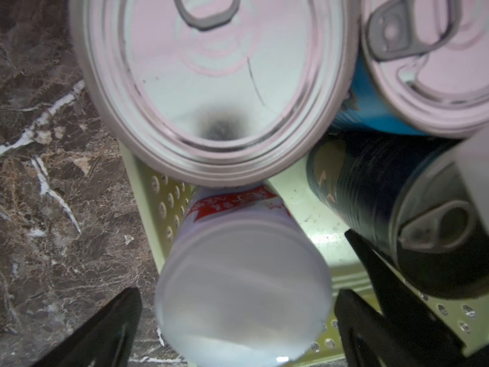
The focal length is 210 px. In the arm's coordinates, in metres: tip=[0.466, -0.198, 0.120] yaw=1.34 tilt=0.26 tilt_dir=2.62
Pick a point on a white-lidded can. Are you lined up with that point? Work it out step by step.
White-lidded can: pixel (243, 296)
Spot straight below the gripper: (237, 299)
Offset right in the picture ≈ 0.000 m
Offset up in the picture ≈ 0.019 m
Picture right, in the arm's axes = (cos(yaw), sin(yaw)) = (cos(1.34), sin(1.34)) = (0.229, 0.973)
Picture up, in the arm's axes = (-sin(yaw), cos(yaw)) = (-0.973, 0.229)
Move = offset right × picture right + offset up × picture up = 0.000 × (0.229, 0.973) + 0.019 × (-0.973, 0.229) = (-0.018, 0.004) m
New position = tip + move = (0.466, -0.198) + (-0.018, 0.004) = (0.448, -0.194) m
Distance to move = √((-0.018)² + 0.004²) = 0.018 m
Lined up (within 0.02 m)? 0.018 < 0.02, so yes
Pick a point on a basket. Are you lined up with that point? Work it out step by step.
Basket: pixel (322, 220)
Spot straight below the gripper: (237, 299)
Offset right in the picture ≈ 0.090 m
Offset up in the picture ≈ -0.008 m (measured in the arm's xy plane; from this camera angle, the point appears above the landing spot)
Picture right, in the arm's axes = (cos(yaw), sin(yaw)) = (cos(1.34), sin(1.34)) = (0.229, 0.973)
Picture up, in the arm's axes = (-sin(yaw), cos(yaw)) = (-0.973, 0.229)
Move = offset right × picture right + offset up × picture up = 0.090 × (0.229, 0.973) + (-0.008) × (-0.973, 0.229) = (0.028, 0.086) m
New position = tip + move = (0.466, -0.198) + (0.028, 0.086) = (0.494, -0.112) m
Distance to move = √(0.028² + 0.086²) = 0.090 m
Lined up (within 0.02 m)? 0.090 ≥ 0.02, so no
